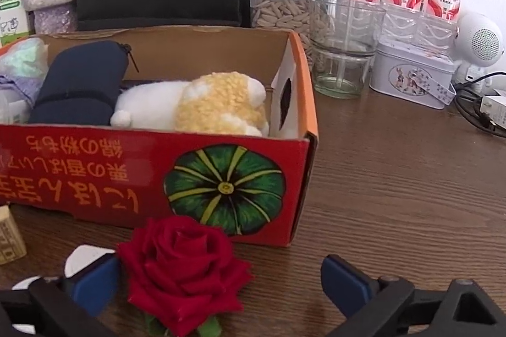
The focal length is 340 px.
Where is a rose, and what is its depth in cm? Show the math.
Location: (184, 272)
Edge pixels: (141, 312), (230, 239)
Size in the image = √((230 - 141)² + (312 - 239)²) = 115 px
Physical size ≈ 4.5 cm
Distance = focal length · physical size / size in the image = 340 · 4.5 / 115 = 13.3 cm
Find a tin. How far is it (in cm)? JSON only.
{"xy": [408, 76], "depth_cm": 36.3}
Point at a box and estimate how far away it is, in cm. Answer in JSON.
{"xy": [84, 176], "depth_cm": 17.5}
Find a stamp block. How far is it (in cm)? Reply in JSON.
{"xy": [3, 234], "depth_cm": 16.2}
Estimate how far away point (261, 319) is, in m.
0.153
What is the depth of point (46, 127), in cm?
15.7
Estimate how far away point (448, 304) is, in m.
0.069
